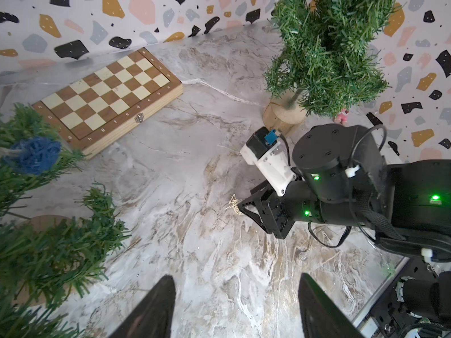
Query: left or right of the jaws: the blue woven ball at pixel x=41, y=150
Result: left
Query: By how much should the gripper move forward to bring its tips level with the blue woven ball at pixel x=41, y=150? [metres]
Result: 0.082
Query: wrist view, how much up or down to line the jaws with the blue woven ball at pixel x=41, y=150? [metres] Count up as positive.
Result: 0.037
